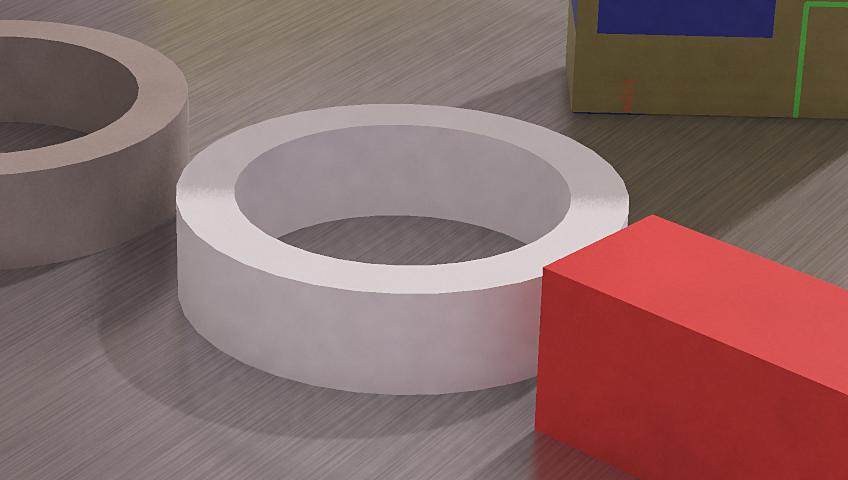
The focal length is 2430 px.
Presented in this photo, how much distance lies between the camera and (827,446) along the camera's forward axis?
0.447m

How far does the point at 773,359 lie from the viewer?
0.452 m

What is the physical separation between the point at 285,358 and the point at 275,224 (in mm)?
68

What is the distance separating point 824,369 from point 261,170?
0.547 feet

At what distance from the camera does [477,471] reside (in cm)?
48.5

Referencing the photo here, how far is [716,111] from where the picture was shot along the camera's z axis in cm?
65.1

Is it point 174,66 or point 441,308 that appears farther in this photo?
point 174,66

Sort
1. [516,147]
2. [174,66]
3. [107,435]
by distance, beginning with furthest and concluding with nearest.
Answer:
[174,66], [516,147], [107,435]

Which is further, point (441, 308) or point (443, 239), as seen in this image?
point (443, 239)

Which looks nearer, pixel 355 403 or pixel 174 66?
pixel 355 403

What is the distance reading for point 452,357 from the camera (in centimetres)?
51.0

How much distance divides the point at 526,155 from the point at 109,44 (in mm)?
122

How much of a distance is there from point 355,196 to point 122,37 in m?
0.085

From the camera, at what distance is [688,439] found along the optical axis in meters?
0.471

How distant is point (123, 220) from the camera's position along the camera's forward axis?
1.877 ft

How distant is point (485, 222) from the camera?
23.09 inches

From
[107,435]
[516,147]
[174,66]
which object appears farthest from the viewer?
[174,66]

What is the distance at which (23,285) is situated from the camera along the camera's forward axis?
0.553m

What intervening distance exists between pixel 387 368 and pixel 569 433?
0.139 ft

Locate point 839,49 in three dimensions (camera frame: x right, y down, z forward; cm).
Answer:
(11.0, -5.1, 64.3)

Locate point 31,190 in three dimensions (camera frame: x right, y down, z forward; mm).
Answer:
(-90, -11, 554)

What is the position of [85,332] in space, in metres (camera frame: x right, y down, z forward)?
(-0.074, 0.020, 0.534)

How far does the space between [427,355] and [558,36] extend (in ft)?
0.711
